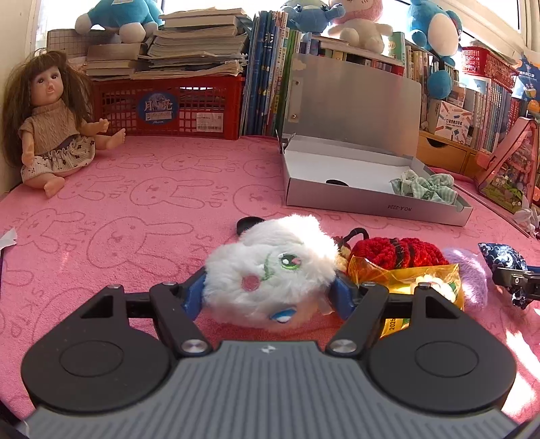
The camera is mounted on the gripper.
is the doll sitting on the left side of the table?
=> yes, it is
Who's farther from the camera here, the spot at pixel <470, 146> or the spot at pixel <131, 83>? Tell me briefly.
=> The farther one is the spot at pixel <470, 146>.
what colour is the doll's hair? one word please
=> brown
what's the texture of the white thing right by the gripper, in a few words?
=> soft and fluffy
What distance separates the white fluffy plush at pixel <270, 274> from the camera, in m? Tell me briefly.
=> Looks like 0.122 m.
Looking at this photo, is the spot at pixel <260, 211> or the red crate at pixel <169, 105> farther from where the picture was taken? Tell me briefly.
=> The red crate at pixel <169, 105> is the more distant one.
